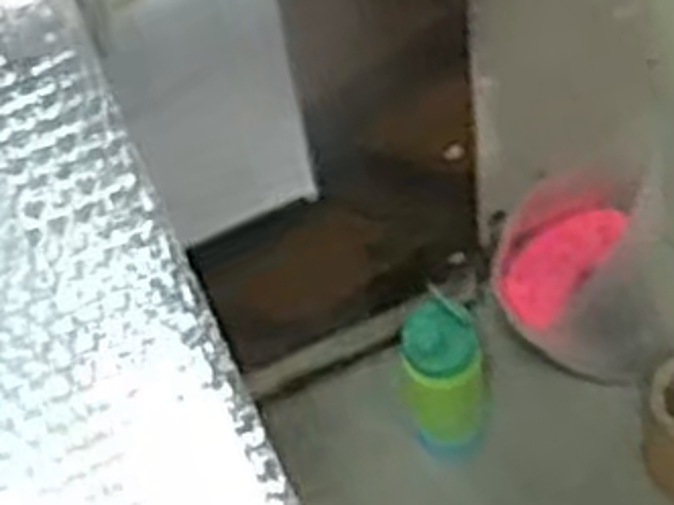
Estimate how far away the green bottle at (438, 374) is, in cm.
129.6
